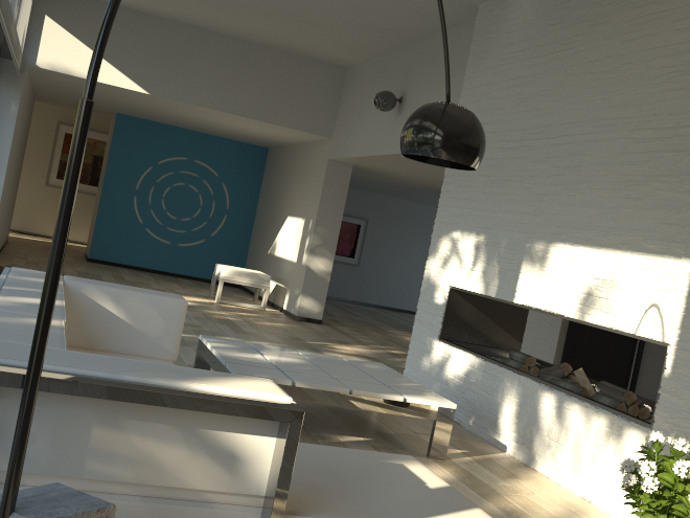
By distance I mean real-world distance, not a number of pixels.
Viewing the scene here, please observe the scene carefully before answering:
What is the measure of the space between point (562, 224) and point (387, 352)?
449cm

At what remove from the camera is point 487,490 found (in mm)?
4484

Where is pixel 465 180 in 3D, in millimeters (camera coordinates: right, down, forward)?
(891, -578, 6801)

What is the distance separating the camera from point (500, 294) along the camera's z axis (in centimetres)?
595

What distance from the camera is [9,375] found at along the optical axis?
200cm

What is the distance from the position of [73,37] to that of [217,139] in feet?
13.6

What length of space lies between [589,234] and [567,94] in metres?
1.01

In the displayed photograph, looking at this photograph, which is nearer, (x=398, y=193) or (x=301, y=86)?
(x=301, y=86)

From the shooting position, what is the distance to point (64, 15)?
10.0 m

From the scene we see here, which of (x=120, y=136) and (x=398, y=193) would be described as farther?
(x=398, y=193)

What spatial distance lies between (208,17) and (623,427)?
6.88 metres

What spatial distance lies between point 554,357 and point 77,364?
7.44 meters

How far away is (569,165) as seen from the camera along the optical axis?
5430 millimetres

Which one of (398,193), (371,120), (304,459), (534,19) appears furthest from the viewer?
(398,193)

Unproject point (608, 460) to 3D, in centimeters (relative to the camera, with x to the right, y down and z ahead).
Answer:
(132, 101, 455)

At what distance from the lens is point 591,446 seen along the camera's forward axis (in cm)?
472

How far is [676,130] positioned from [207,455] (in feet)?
10.6

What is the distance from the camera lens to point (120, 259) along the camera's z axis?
1379 centimetres

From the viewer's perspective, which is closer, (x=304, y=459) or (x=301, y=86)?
(x=304, y=459)

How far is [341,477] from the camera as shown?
2.72 metres

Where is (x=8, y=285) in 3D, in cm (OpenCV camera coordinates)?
(-122, 10, 344)

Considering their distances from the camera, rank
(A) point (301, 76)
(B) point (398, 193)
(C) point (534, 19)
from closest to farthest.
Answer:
(C) point (534, 19), (A) point (301, 76), (B) point (398, 193)

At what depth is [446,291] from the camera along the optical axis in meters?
6.75
